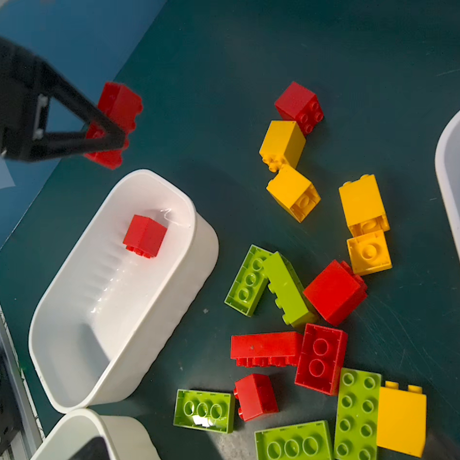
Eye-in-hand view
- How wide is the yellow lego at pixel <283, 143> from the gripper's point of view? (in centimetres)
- ~4.3 cm
